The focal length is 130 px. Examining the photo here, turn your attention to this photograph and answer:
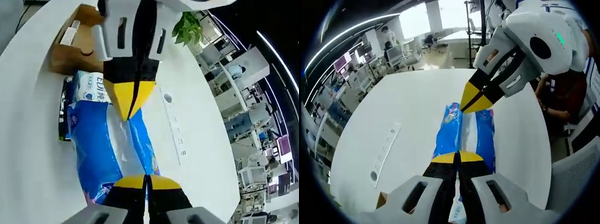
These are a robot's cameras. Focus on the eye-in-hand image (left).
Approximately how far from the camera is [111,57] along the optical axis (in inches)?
3.46

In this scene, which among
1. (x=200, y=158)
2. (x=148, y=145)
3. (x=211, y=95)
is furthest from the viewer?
(x=211, y=95)

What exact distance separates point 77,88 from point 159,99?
29.5 cm

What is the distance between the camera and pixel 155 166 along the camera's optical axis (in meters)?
0.133

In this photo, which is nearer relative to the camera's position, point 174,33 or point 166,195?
point 166,195

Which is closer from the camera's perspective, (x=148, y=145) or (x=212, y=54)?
(x=148, y=145)

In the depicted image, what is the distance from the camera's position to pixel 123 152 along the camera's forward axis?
12.6 centimetres

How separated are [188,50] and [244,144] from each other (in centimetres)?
245.1

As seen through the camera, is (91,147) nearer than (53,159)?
Yes

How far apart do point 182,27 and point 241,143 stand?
2810 mm

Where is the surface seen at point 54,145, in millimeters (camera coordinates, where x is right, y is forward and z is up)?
(-182, 194, -65)

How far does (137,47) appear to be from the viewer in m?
0.106

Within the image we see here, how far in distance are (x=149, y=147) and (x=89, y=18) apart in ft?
1.687

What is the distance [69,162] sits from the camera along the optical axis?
7.90 inches

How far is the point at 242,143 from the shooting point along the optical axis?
2.283 meters

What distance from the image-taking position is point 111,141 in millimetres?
123

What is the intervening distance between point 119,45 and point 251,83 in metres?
5.839

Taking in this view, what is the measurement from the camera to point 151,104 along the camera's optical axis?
41.9 centimetres

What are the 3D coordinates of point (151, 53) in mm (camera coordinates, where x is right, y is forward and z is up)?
(2, 109, 53)

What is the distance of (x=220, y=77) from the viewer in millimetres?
3405

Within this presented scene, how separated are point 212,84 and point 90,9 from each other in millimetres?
3997

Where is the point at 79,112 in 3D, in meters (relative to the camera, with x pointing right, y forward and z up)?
(-0.073, 0.122, 0.000)

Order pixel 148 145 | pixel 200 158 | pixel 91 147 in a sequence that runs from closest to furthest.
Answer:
1. pixel 91 147
2. pixel 148 145
3. pixel 200 158
